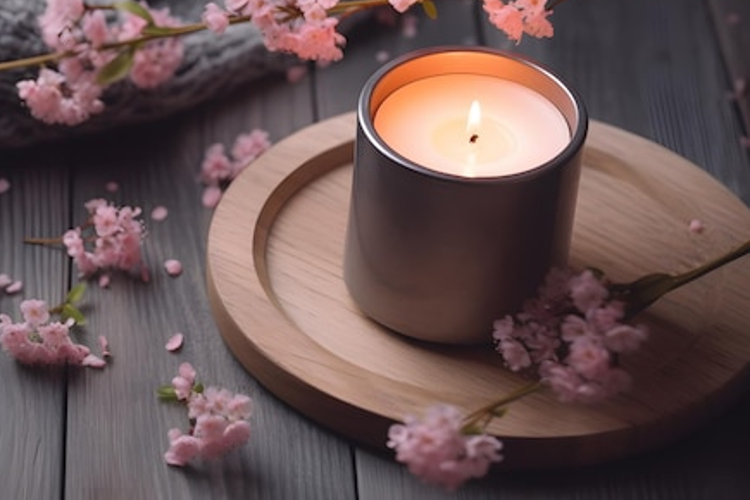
I want to know how far the blossom cluster at x=95, y=54 is from the camera. I need it in centimetres. Answer in a sentence.
The blossom cluster at x=95, y=54 has a depth from the camera of 76.8 cm.
I'd like the distance from the camera to the lit candle at x=461, y=190. I need it in centimetres. Answer in a sentence.
The lit candle at x=461, y=190 appears at a camera distance of 67.9 cm.
For this image, determine the depth of the surface at x=678, y=373. I need it in centimetres. Answer in a sentence.
The surface at x=678, y=373 has a depth from the camera of 71.1 cm.
I want to know how far the surface at x=664, y=50 is from the camera. I need it in centimetres. Answer in a sentence.
The z-distance from the camera to the surface at x=664, y=50 is 89.4 cm.
What is the direct line distance between the surface at x=471, y=275 and the blossom cluster at x=95, y=54? I need it in centimetres. Answer in a sentence.
The 3D distance between the surface at x=471, y=275 and the blossom cluster at x=95, y=54 comes to 16.7 cm.
quick q: the surface at x=471, y=275 under 100 cm from the cam? Yes or no?
Yes
I'd like the distance from the camera to the surface at x=218, y=56. I need it in centimetres. Answer in a sentence.
From the look of it, the surface at x=218, y=56 is 87.6 cm from the camera.
